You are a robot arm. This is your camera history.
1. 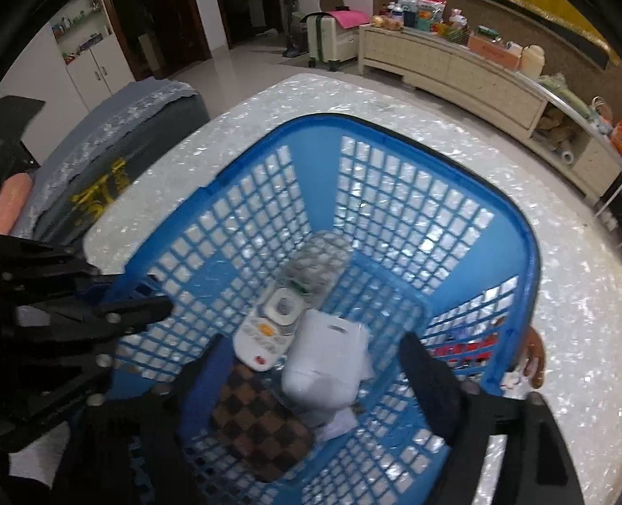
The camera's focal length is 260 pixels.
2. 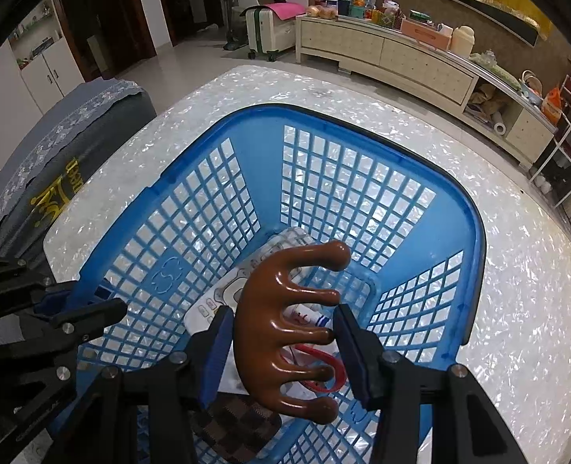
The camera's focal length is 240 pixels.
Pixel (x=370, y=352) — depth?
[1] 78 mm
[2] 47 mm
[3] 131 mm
[1] 78 mm
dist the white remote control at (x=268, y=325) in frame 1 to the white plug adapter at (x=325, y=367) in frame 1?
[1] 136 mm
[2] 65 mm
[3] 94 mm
[2] 65 mm
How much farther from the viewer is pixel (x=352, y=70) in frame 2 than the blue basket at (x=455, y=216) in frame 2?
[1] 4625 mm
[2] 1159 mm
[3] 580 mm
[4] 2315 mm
[2] 1159 mm
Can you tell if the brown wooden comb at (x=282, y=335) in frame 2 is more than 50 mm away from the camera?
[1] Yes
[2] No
[1] Yes
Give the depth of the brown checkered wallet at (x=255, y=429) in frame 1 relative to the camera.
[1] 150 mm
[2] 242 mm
[1] 150 mm
